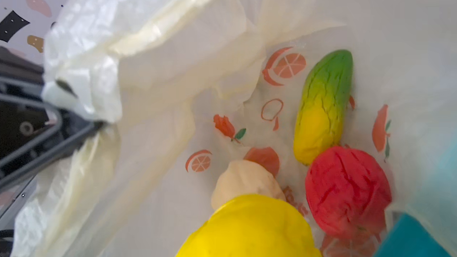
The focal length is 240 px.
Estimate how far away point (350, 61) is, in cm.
25.8
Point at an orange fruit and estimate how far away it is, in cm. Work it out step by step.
Position in the image: (265, 156)
Edge pixels: (250, 149), (279, 165)
Span in the image = sqrt((279 - 250)^2 + (165 - 149)^2) = 33 px
True span: about 4.1 cm
Distance = focal length * true span / span in the image = 240 * 4.1 / 33 = 29.8 cm
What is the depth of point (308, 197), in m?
0.211
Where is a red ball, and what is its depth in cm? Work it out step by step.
Position in the image: (347, 184)
Edge pixels: (307, 200), (388, 183)
Span in the image = sqrt((388 - 307)^2 + (200 - 183)^2) = 83 px
True span: about 6.3 cm
Distance = focal length * true span / span in the image = 240 * 6.3 / 83 = 18.2 cm
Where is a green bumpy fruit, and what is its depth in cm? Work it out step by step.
Position in the image: (328, 82)
Edge pixels: (301, 102), (344, 111)
Span in the image = sqrt((344 - 301)^2 + (111 - 102)^2) = 44 px
True span: about 4.4 cm
Distance = focal length * true span / span in the image = 240 * 4.4 / 44 = 24.0 cm
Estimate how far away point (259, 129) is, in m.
0.314
